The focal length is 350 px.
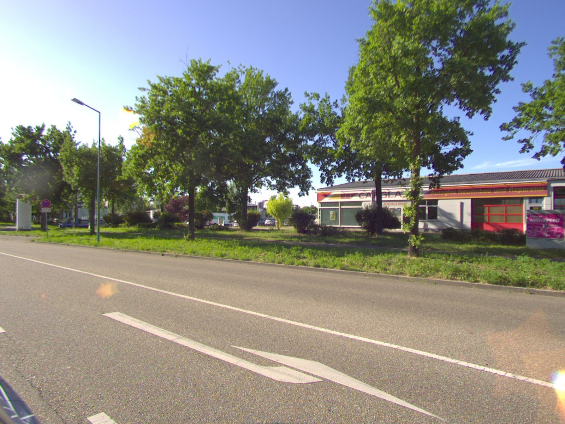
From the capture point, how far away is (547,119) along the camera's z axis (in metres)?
16.1

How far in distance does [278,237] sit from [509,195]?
17.8 metres

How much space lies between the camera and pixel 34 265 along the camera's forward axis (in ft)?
39.3

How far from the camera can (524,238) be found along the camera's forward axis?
56.7 feet

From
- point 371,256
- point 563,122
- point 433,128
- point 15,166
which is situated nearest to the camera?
point 433,128

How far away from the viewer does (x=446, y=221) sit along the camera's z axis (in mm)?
29563

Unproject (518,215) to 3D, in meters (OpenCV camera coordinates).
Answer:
(17.73, 0.22, 26.70)

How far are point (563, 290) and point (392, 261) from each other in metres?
4.33

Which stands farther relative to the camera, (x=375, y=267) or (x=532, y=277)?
(x=375, y=267)

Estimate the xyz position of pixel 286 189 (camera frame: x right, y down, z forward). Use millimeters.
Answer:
(315, -1565, 25897)

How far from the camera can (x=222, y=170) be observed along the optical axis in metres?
17.1

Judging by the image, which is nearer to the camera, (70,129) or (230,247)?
(230,247)

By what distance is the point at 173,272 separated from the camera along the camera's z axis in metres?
10.8

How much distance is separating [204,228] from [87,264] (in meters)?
20.1

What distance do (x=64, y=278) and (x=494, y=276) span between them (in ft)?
36.1

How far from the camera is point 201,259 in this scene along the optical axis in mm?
14753

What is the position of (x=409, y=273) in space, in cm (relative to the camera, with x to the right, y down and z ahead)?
(361, 170, 1008)

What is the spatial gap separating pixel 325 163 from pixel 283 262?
35.5ft

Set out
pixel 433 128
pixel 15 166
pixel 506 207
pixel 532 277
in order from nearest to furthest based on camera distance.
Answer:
pixel 532 277 < pixel 433 128 < pixel 506 207 < pixel 15 166

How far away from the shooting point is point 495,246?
1662cm

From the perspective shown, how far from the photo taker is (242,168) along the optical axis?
18.2 m

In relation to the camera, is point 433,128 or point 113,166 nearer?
point 433,128

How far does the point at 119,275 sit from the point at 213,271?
2.73 metres
